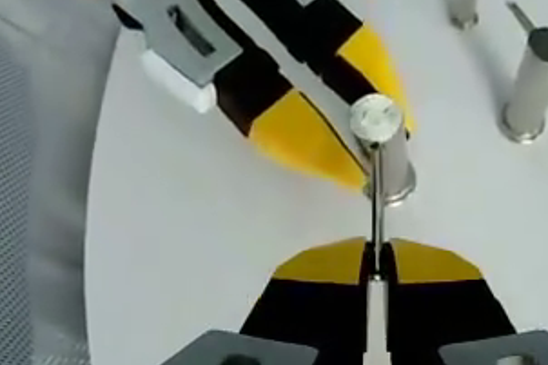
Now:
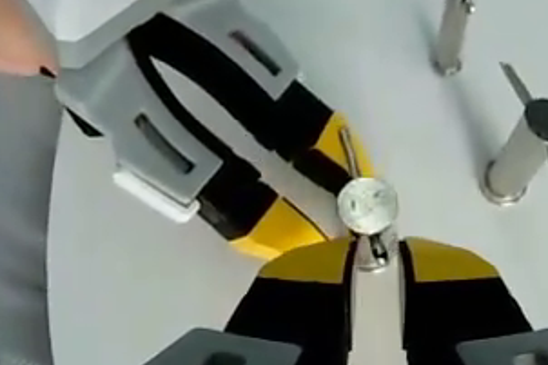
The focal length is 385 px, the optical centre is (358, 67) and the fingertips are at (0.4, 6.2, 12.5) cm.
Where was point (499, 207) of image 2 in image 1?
[519, 145]
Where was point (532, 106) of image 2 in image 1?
[535, 33]
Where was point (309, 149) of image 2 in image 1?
[333, 55]
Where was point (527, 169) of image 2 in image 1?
[540, 103]
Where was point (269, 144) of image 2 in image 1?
[298, 54]
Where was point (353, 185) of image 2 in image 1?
[368, 99]
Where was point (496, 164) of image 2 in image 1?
[511, 104]
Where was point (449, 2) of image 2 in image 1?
out of view
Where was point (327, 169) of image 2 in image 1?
[349, 78]
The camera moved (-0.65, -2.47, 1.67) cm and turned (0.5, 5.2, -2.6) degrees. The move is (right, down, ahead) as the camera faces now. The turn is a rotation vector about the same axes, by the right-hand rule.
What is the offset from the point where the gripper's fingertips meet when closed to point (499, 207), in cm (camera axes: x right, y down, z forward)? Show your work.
Same point in image 1: (519, 145)
Lens distortion: too large to triangulate
Estimated depth ≈ 17.2 cm
Right of the camera ≈ 7.0 cm
Down from the camera ≈ 6.9 cm
From the fingertips = (right, down, depth) - fingertips = (7.0, 6.9, 17.2) - (0.4, 6.2, 12.5) = (6.6, 0.7, 4.7) cm
If I closed now, would that point be between the fingertips? no
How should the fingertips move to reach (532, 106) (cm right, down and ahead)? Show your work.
Same point in image 1: (535, 33)
Lens distortion: too large to triangulate
Estimated depth ≈ 13.3 cm
Right of the camera ≈ 6.5 cm
Down from the camera ≈ 1.4 cm
From the fingertips = (right, down, depth) - fingertips = (6.5, 1.4, 13.3) - (0.4, 6.2, 12.5) = (6.1, -4.8, 0.8) cm
If I closed now, would that point be between the fingertips? no
